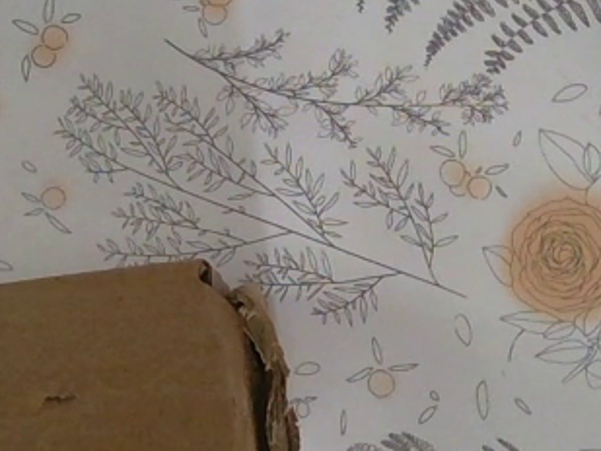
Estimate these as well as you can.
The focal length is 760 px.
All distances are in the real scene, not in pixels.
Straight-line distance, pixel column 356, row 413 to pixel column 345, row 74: 119 mm.
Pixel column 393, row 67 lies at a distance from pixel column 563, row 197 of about 74 mm.
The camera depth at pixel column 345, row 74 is 273 mm.
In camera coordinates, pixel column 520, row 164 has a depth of 274 mm.
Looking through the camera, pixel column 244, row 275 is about 266 mm away.
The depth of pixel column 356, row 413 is 264 mm.
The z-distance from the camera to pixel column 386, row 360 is 266 mm.
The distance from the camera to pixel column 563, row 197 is 273 mm.
